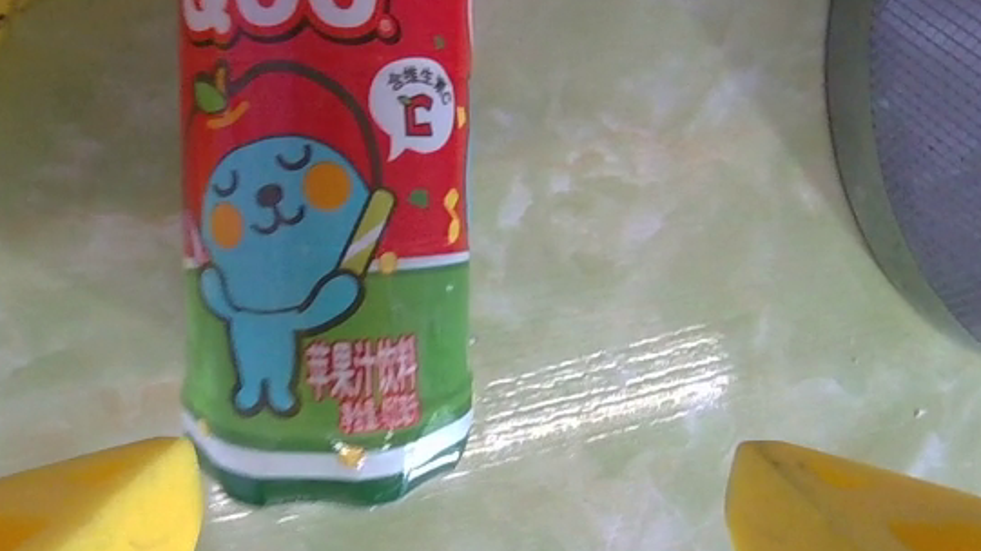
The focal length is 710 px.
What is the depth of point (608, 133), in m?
0.200
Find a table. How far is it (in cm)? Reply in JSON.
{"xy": [635, 138], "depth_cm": 20.2}
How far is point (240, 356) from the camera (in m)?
0.129
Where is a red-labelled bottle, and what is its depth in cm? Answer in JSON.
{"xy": [325, 189], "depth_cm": 12.7}
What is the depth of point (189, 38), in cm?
13.2
